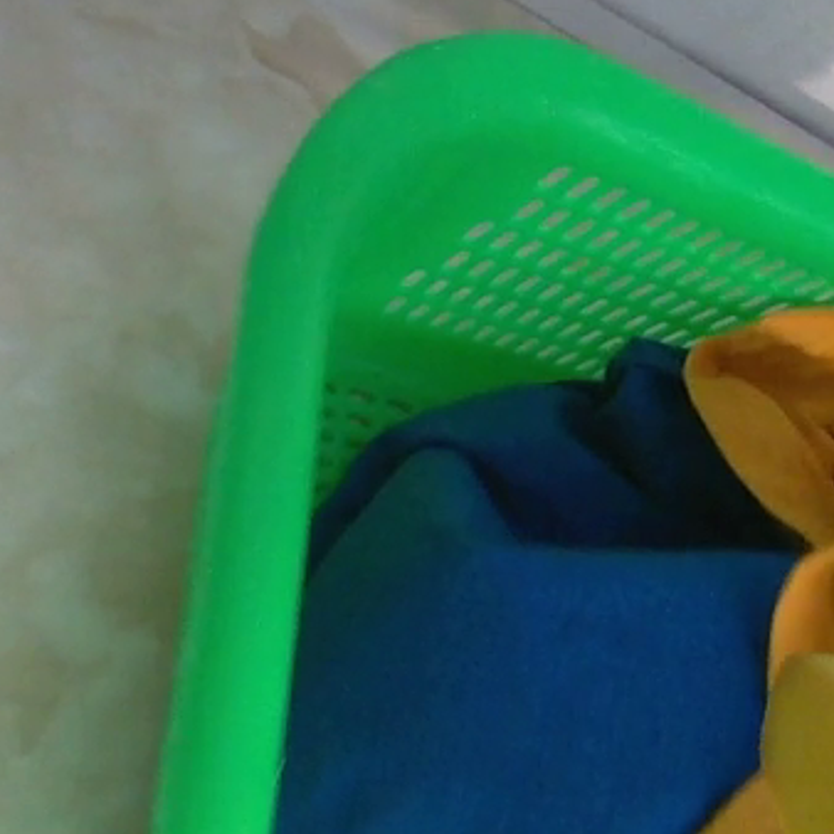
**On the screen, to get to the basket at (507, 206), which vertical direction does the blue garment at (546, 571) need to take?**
up

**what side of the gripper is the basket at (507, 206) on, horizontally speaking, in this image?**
right

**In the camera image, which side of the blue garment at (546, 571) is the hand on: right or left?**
left

